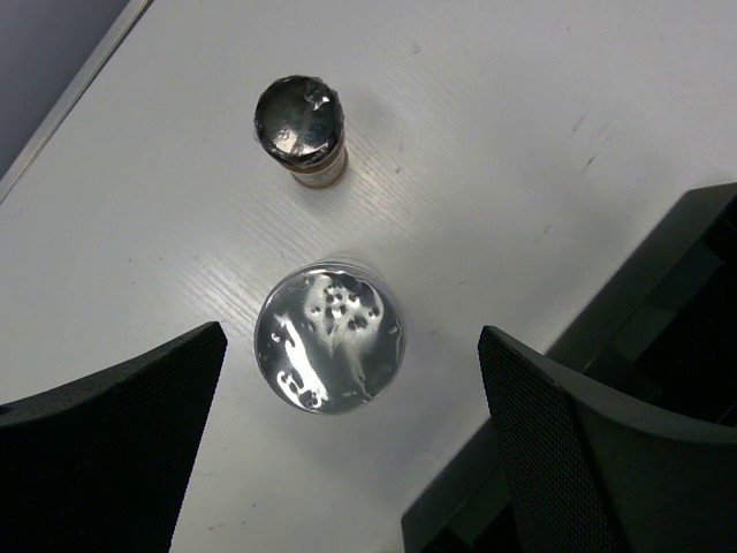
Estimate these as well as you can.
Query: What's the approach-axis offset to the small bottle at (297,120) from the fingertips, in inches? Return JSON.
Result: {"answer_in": 4.0}
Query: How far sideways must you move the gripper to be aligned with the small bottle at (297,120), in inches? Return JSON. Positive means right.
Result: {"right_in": -1.0}
